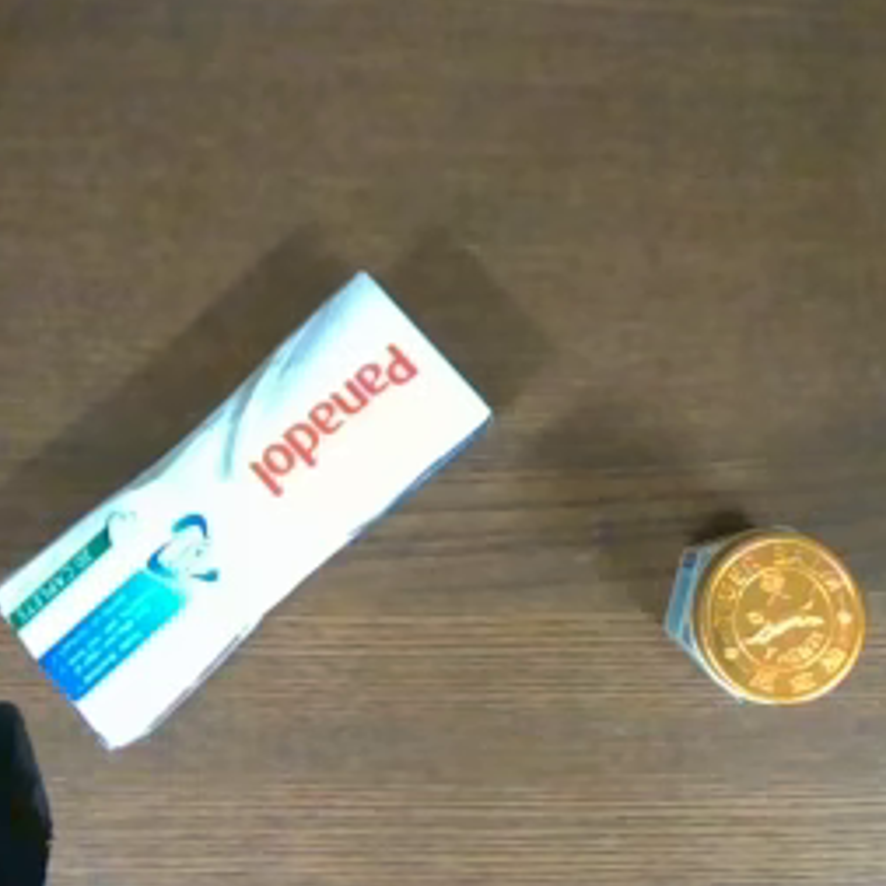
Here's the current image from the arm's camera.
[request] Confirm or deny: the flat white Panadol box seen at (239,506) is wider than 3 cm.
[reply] Yes
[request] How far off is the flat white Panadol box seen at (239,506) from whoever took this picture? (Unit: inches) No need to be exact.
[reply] 11 in
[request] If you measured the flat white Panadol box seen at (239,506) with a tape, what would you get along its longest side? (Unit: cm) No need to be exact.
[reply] 12 cm
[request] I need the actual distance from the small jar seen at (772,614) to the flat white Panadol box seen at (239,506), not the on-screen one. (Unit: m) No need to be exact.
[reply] 0.13 m
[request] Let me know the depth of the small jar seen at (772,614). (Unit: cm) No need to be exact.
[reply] 26 cm
